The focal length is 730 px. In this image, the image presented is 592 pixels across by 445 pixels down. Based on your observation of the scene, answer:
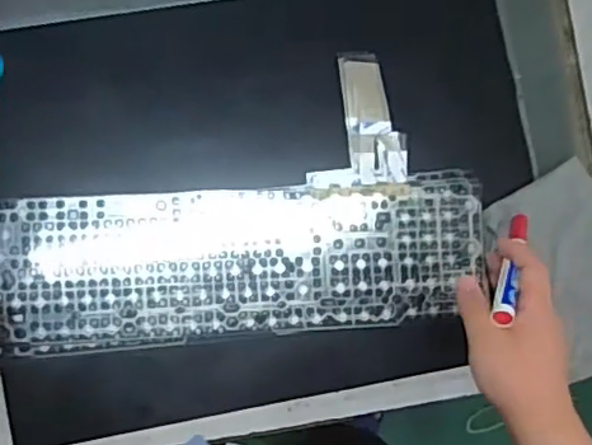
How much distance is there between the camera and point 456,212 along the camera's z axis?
65.5cm

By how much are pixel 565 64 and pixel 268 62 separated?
0.916 ft

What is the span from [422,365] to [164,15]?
0.375m

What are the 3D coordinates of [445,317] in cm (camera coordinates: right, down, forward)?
(13.1, 8.4, 63.6)

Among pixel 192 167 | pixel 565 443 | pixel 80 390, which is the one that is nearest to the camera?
pixel 565 443

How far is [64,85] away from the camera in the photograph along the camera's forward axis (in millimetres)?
630

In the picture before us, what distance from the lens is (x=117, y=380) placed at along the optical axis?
0.607m

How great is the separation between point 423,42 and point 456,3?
0.159 ft

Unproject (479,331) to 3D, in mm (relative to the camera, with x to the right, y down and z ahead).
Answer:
(137, 82, 543)

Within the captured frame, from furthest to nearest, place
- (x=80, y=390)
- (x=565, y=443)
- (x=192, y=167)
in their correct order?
1. (x=192, y=167)
2. (x=80, y=390)
3. (x=565, y=443)

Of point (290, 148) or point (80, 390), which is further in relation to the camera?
point (290, 148)

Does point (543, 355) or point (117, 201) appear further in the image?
point (117, 201)

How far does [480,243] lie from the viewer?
651 mm

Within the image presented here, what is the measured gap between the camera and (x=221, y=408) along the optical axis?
616 millimetres

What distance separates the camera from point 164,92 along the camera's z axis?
0.654 m

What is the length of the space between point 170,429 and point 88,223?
18.8 cm

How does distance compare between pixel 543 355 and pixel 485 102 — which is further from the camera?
pixel 485 102

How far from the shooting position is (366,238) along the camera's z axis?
25.24 inches

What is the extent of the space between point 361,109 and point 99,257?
259mm

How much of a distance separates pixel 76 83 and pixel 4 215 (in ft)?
0.425

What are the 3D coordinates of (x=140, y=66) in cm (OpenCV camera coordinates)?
(-13.7, -13.5, 64.7)

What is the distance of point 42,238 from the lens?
1.983 feet

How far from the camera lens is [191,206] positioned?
0.626m
